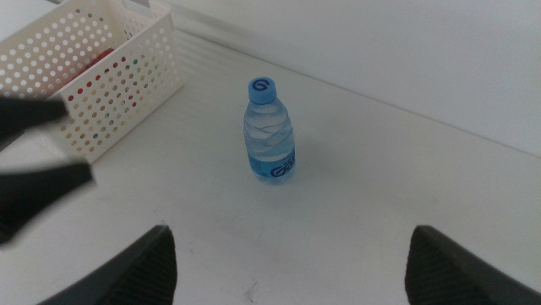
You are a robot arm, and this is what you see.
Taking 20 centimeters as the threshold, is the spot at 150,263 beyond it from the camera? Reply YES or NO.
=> NO
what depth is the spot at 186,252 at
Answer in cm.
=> 48.9 centimeters
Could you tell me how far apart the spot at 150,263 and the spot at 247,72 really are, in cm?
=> 61.7 centimeters
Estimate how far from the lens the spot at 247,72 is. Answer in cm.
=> 69.1 centimeters
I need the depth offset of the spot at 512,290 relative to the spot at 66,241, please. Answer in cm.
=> -43.5 centimeters
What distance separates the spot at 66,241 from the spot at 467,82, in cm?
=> 58.8 centimeters
